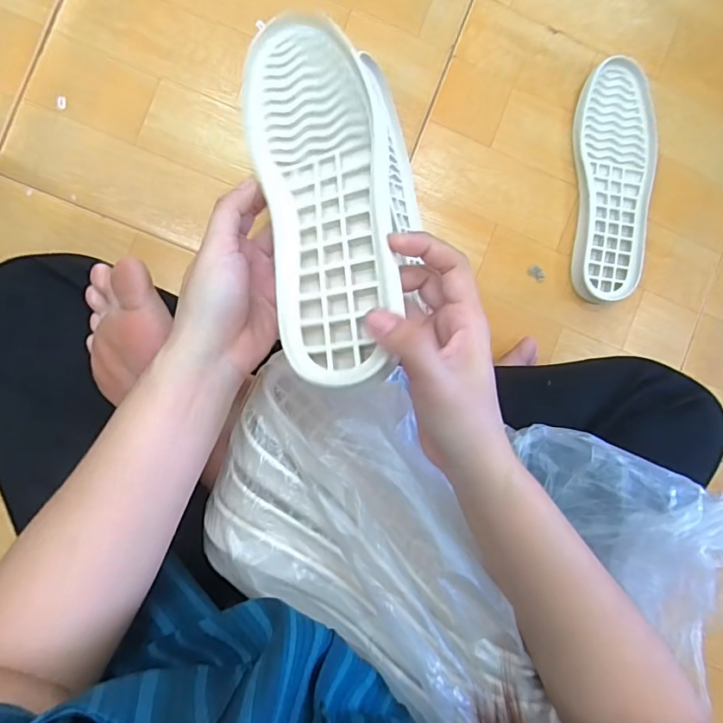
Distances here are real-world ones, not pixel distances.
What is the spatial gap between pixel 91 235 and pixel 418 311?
0.392 metres

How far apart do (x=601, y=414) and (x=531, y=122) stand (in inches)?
14.45

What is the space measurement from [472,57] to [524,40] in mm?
68

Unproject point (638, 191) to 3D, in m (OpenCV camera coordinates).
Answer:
(0.325, -0.200, 0.574)

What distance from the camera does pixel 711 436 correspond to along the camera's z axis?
0.407m

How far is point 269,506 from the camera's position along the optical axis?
0.347 meters

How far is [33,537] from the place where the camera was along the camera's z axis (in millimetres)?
276

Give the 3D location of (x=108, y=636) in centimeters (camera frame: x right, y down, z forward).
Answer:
(-14.7, 15.9, 28.3)

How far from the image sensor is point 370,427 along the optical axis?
0.320m

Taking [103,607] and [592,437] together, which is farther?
[592,437]

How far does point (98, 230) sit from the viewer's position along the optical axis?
1.717 ft

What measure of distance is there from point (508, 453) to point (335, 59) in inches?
11.30

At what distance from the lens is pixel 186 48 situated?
53.3 centimetres

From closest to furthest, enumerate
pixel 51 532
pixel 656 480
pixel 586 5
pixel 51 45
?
pixel 51 532 → pixel 656 480 → pixel 51 45 → pixel 586 5

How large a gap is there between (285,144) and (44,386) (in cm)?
28.3

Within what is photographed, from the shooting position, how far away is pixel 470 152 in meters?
0.566

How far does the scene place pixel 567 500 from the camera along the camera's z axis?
1.176ft

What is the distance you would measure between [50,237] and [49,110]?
133 mm

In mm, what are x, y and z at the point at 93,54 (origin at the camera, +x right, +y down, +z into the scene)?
(-283, -324, 517)

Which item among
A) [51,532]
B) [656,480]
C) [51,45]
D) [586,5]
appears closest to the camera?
[51,532]

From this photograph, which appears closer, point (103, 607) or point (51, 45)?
point (103, 607)

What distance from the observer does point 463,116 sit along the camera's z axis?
56.4cm

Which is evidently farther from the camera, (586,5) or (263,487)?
(586,5)
